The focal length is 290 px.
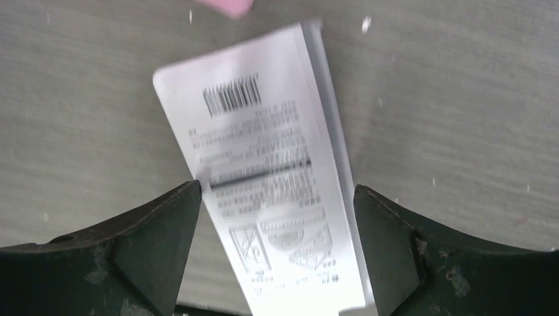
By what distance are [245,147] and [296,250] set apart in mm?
70

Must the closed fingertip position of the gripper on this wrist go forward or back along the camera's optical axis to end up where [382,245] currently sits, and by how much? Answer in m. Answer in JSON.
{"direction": "back", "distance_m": 0.039}

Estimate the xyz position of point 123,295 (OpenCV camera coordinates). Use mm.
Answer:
(-44, 38, 79)

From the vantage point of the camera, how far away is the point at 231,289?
0.608ft

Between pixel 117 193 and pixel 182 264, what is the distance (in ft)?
0.21

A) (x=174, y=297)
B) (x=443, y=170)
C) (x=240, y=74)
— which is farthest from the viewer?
(x=443, y=170)

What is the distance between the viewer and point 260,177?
154mm

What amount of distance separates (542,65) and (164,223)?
189 mm

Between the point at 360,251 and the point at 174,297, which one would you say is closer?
the point at 174,297

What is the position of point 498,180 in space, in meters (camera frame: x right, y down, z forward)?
(0.124, 0.012, 0.161)

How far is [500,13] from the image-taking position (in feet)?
0.43

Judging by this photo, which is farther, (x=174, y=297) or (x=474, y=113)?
(x=474, y=113)

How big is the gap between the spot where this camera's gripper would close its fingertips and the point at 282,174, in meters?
0.01

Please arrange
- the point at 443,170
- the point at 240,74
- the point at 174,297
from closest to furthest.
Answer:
the point at 174,297
the point at 240,74
the point at 443,170

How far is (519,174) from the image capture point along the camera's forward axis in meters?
0.16

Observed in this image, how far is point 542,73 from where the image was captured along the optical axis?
0.463 ft

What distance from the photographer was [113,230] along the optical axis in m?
0.09

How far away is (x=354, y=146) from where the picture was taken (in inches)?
5.99

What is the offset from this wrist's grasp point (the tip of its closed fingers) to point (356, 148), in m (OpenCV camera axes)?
(0.044, -0.023, 0.003)

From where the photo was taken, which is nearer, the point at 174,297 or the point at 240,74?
the point at 174,297

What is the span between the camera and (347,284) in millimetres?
184

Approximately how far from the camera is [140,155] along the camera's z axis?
0.501 ft

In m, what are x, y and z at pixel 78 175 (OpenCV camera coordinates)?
(-0.112, 0.009, 0.156)

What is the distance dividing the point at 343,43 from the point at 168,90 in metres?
0.09

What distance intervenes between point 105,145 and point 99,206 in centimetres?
3.9

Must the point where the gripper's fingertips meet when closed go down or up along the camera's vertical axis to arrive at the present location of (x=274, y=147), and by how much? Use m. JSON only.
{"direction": "up", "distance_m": 0.023}

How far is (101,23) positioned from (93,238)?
0.346 feet
